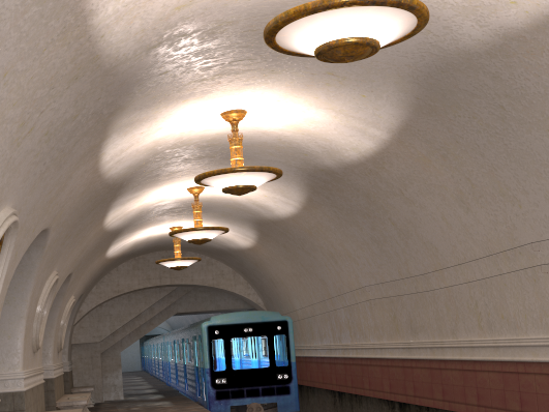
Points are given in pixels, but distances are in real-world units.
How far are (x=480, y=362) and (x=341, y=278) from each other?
17.8ft

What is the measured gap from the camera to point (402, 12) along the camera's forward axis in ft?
18.1

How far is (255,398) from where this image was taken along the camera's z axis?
21.0 m

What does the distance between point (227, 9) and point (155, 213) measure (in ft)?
34.1

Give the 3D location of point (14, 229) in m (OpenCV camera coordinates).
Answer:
(-2.21, 0.19, 7.67)

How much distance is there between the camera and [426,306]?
12.9 m

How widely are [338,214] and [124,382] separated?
93.0ft

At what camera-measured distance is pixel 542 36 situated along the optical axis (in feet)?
23.1

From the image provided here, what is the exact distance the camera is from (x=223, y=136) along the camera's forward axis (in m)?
11.7

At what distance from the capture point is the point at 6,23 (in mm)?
4691

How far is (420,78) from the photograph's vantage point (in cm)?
862

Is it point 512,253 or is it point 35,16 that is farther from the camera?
point 512,253

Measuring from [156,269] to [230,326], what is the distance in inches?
160

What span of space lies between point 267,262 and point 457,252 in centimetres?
995

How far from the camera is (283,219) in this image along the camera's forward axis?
1653 centimetres

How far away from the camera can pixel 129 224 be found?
17126mm

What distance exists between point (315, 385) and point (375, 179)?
9.44 metres

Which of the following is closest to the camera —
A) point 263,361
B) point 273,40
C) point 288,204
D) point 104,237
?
point 273,40

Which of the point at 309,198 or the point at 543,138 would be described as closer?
the point at 543,138

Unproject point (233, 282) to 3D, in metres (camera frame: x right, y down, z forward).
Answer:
(-1.12, 2.06, 24.76)

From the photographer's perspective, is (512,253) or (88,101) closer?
(88,101)

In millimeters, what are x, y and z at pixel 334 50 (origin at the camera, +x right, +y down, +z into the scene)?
(354, -930, 5651)

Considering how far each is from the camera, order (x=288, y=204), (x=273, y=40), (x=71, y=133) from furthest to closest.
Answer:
(x=288, y=204) > (x=71, y=133) > (x=273, y=40)
